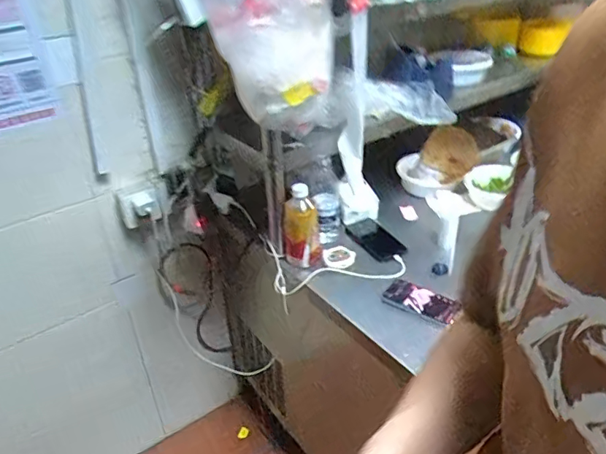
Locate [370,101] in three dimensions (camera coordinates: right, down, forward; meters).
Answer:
(0.150, -0.280, 1.133)

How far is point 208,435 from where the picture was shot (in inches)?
61.96

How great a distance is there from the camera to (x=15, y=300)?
1.177 m

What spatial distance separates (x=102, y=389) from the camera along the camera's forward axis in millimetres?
1439

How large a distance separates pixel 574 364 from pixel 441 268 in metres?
0.834

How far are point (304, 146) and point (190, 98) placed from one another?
0.406m

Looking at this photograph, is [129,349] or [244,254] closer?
[244,254]

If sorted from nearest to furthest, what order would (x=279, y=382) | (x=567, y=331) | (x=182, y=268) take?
(x=567, y=331), (x=182, y=268), (x=279, y=382)

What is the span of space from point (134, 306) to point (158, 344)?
17.4cm

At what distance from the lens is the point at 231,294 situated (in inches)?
52.61

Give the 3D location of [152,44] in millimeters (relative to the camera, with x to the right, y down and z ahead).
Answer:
(-292, -354, 985)

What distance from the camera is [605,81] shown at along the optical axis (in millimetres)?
265

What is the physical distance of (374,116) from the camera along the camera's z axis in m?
1.156

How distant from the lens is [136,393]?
1512mm

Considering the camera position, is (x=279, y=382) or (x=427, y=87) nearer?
(x=427, y=87)

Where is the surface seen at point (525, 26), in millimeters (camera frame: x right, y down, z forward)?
(680, -613, 1557)

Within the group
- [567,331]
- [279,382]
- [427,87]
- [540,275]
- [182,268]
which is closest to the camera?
[567,331]

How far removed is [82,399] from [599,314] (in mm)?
1473

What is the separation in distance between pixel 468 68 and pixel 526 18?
442 millimetres

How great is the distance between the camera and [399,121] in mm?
1214

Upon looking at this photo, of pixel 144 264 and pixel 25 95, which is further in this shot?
pixel 144 264

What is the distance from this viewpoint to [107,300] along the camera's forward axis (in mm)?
1323

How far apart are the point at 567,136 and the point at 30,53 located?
1133 millimetres
